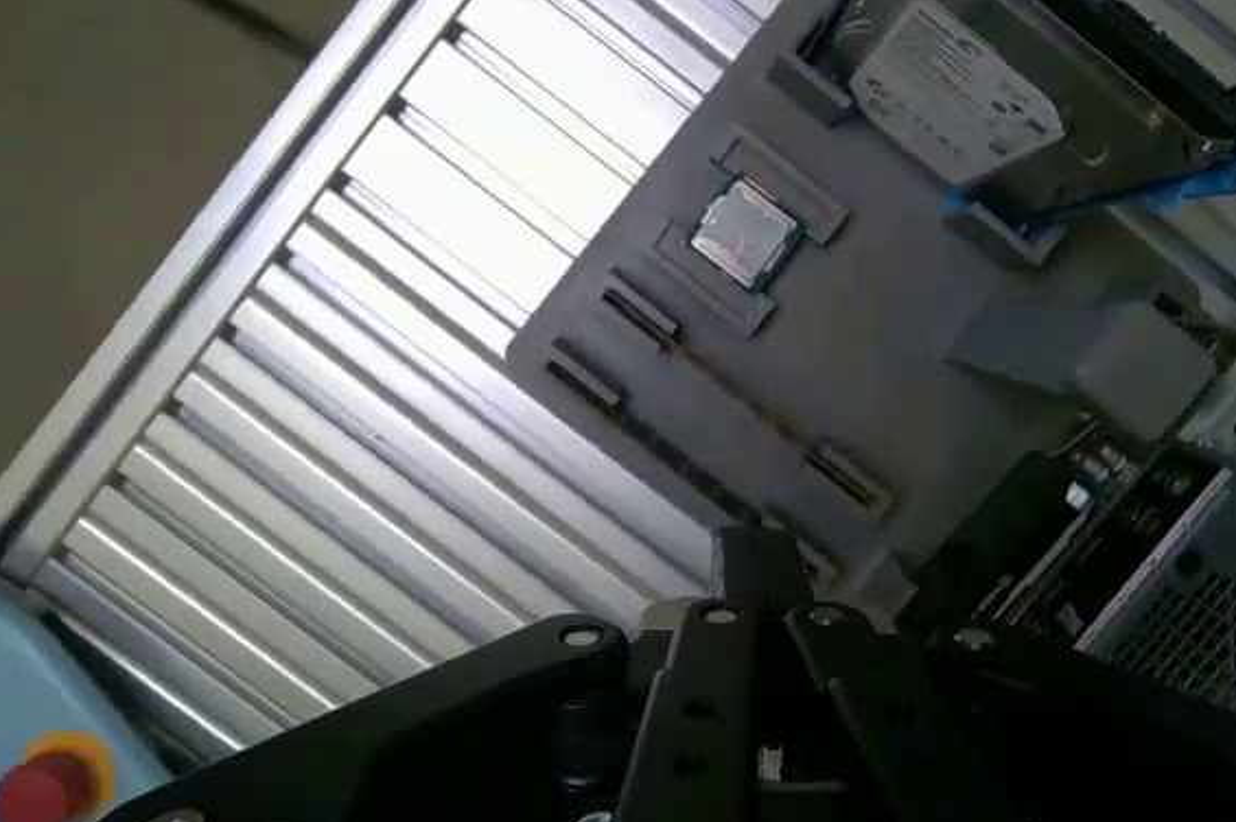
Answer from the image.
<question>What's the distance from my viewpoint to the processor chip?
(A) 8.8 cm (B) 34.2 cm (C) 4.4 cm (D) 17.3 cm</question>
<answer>(B) 34.2 cm</answer>
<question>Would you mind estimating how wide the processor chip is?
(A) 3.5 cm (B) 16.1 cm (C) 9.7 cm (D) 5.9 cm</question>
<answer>(A) 3.5 cm</answer>
